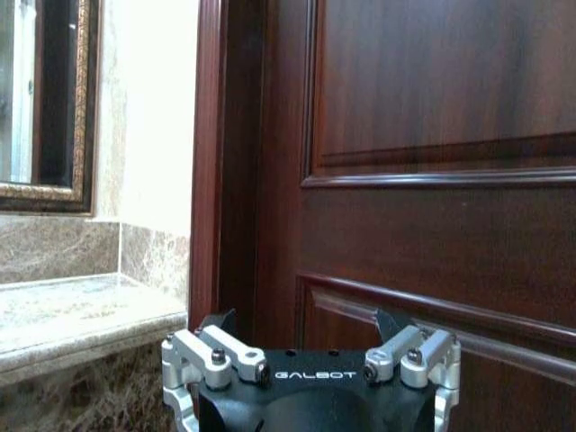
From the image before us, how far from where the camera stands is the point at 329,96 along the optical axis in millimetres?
535

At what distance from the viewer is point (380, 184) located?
1.553 feet

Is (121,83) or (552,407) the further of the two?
(121,83)

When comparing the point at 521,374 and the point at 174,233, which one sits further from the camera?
the point at 174,233

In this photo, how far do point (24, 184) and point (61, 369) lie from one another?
397 millimetres

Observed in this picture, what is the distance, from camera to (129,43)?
0.849m

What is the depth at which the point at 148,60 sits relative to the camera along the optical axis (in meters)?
0.801

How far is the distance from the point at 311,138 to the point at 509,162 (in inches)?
12.22

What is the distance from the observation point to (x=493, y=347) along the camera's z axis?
377 mm

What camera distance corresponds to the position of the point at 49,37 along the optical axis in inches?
27.45

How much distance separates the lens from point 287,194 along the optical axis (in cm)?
59.1

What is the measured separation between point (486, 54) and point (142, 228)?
75.7cm

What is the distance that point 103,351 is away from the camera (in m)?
0.486

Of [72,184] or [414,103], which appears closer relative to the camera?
[414,103]

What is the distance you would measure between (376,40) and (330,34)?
0.304 ft

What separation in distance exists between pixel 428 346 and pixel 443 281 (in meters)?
0.301

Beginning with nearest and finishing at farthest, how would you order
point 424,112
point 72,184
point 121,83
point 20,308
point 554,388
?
point 554,388 < point 424,112 < point 20,308 < point 72,184 < point 121,83

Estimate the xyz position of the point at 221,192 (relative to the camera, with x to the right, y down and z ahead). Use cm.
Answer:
(-13.2, -4.3, 56.9)

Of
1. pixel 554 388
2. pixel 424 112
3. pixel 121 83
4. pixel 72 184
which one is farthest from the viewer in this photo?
pixel 121 83

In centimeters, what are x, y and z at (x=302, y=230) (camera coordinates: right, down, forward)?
(2.5, 1.4, 56.7)

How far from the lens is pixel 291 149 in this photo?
1.925ft

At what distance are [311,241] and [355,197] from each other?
0.353 feet

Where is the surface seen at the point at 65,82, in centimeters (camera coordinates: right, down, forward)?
(-55.5, -25.8, 72.1)
